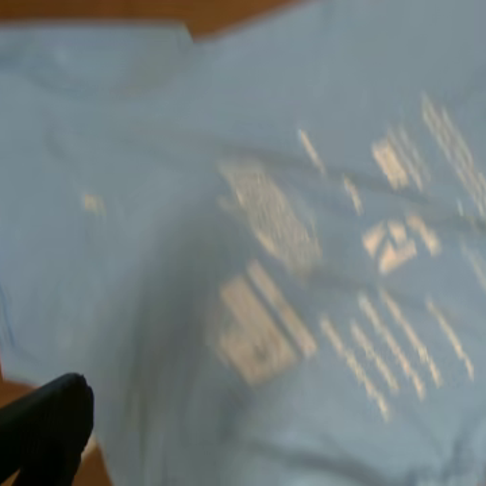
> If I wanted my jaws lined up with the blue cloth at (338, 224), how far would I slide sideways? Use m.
0.03 metres to the right.
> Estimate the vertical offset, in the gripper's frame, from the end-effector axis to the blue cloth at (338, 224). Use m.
0.09 metres down.
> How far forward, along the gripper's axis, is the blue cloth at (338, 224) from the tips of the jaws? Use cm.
31 centimetres.
